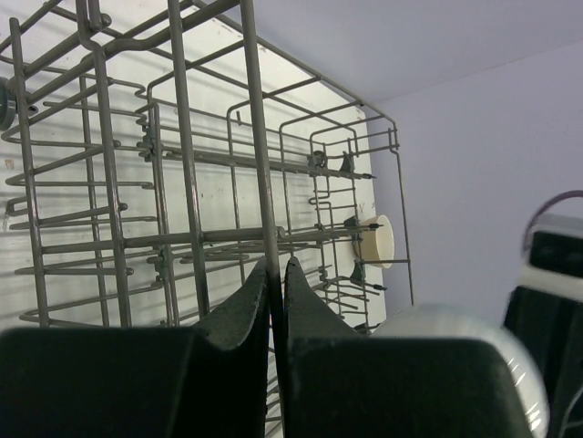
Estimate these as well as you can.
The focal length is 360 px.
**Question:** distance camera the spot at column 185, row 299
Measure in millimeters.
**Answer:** 365

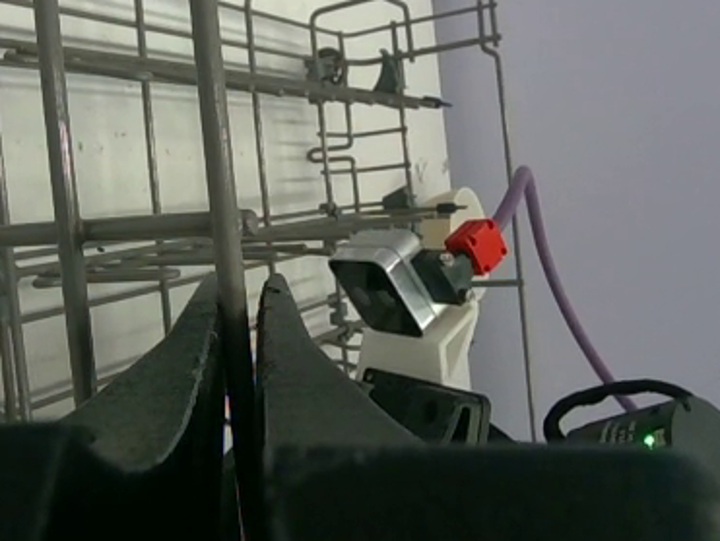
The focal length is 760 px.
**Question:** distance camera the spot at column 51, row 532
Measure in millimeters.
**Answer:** 39

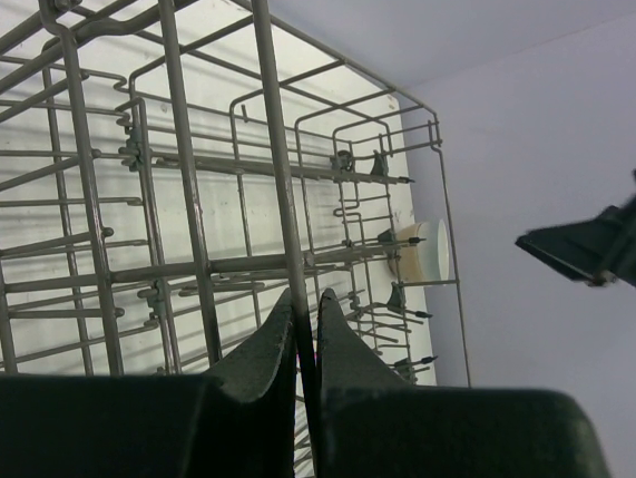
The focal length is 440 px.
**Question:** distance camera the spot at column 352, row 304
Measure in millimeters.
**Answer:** 588

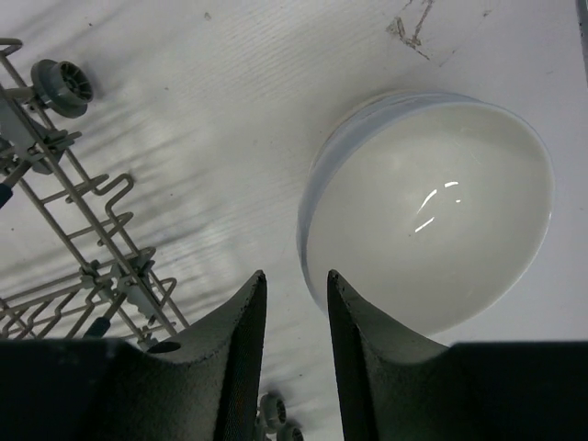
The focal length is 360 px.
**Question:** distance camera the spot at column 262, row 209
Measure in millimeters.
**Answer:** 283

